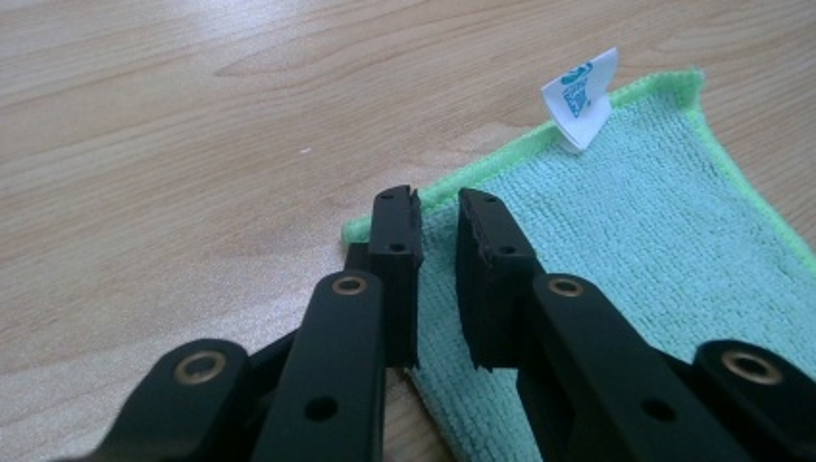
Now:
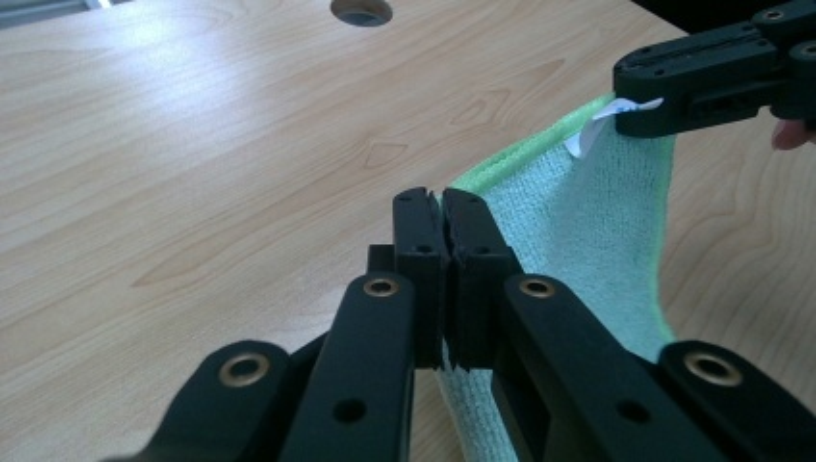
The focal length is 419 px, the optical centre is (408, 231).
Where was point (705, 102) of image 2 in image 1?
moved
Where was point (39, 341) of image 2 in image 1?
[90, 122]
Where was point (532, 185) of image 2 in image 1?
moved
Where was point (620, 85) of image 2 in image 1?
moved
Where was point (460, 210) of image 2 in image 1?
on the gripper
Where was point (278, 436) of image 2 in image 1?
on the gripper
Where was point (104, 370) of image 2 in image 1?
[176, 174]
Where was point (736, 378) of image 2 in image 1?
on the gripper
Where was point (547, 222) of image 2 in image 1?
moved
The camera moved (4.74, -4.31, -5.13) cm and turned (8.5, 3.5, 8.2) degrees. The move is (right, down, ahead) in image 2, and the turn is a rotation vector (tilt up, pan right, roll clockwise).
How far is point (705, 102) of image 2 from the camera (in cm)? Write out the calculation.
In image 1: it moved, so can't triangulate
Estimated depth ≈ 12.7 cm
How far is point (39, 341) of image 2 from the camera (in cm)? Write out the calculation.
In image 1: (90, 122)
Lens distortion: small
Without the rotation = (90, 122) rotated by (-8.5, -3.5, -8.2) degrees = (46, 232)
Disparity in y = 232 - 341 = -109 px
Pixels from centre = 232 - 231 = 1 px
Depth = (focal length · move down - pixels from centre · move ahead) / disparity = (419 · (-4.31) - 1 · (-5.13)) / (-109) = (-1805.89 - (-5.13)) / (-109) = -1800.76 / (-109) = 16.5 cm
